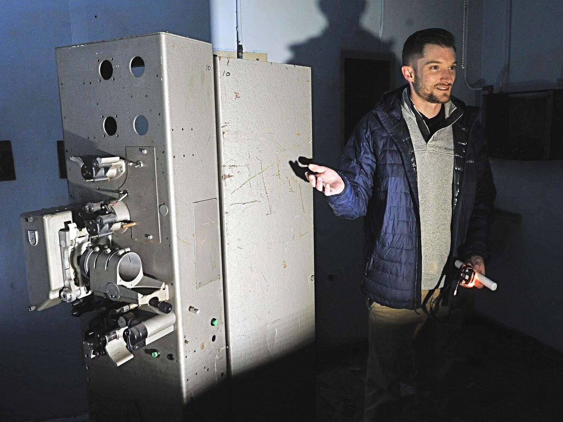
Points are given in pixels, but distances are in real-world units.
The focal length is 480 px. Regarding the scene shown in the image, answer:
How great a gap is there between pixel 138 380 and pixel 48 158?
1110mm

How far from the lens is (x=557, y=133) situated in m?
2.51

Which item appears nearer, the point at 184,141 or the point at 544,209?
the point at 184,141

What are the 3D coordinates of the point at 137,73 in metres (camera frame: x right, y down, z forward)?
(-0.55, -0.52, 1.84)

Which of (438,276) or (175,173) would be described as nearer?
(175,173)

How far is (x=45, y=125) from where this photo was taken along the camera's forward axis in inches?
83.4

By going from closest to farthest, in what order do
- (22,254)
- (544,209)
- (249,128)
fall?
(249,128)
(22,254)
(544,209)

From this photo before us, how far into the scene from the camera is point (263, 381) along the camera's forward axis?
1.84m

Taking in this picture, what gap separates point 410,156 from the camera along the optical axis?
1793mm

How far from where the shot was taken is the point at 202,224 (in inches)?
60.2

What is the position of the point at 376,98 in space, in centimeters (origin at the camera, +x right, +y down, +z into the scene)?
(55, -65, 280)

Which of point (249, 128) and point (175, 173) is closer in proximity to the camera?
point (175, 173)

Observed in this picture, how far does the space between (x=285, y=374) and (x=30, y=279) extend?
1.01m

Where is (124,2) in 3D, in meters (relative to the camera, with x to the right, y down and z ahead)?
(-0.68, -0.90, 2.08)

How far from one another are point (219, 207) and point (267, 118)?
37 cm

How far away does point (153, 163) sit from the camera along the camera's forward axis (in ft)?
4.60

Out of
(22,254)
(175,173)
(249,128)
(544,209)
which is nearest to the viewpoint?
(175,173)

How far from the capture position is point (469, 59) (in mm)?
3055

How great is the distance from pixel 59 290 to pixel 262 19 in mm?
1640

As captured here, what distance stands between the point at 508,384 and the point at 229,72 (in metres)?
2.19

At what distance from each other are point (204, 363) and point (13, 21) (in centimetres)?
160

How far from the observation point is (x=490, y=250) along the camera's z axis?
196 cm

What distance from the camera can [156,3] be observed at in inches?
84.1
